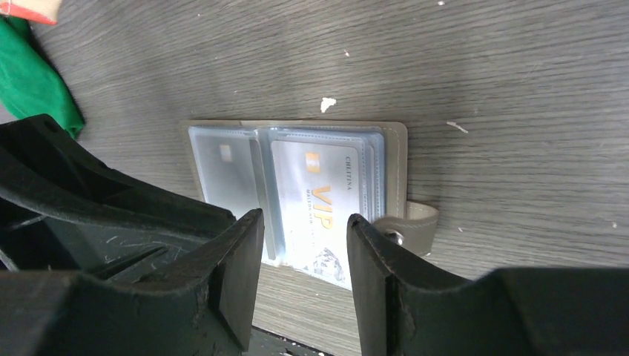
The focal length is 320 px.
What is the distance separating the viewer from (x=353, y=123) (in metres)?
0.165

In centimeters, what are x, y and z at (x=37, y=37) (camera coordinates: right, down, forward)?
(-25.1, -13.3, 29.1)

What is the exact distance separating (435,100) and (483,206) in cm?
5.4

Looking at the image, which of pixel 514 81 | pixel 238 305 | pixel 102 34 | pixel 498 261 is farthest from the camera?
pixel 102 34

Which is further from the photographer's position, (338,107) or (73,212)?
(338,107)

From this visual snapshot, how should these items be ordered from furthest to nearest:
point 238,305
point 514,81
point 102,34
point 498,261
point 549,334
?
1. point 102,34
2. point 498,261
3. point 514,81
4. point 238,305
5. point 549,334

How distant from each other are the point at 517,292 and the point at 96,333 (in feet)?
0.158

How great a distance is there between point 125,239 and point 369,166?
12.0 cm

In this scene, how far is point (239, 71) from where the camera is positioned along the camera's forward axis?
19.0 centimetres

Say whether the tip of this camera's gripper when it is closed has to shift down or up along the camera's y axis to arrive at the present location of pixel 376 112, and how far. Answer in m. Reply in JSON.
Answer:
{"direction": "up", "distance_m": 0.052}

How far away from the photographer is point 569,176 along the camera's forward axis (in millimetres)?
126

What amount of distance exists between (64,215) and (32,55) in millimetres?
254

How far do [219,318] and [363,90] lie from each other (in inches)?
4.73

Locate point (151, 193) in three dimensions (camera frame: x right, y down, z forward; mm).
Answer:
(-90, 6, 180)

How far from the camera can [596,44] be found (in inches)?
4.25

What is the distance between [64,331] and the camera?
0.109 ft

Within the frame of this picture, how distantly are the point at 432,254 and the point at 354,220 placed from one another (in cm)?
6.6

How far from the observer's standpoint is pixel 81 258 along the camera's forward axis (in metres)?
0.145

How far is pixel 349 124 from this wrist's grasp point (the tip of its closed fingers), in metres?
0.056

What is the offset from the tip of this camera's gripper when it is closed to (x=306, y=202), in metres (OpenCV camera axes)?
(0.001, -0.006, 0.034)

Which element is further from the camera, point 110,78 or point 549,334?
point 110,78

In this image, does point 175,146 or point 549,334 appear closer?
point 549,334

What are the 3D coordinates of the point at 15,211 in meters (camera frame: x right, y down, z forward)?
(-0.119, 0.012, 0.128)

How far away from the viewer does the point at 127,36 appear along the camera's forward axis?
0.229m

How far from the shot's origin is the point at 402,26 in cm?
13.6

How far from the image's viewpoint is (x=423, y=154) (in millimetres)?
153

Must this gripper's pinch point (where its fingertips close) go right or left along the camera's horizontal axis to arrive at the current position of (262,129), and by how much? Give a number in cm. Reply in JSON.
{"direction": "left", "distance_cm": 2.5}
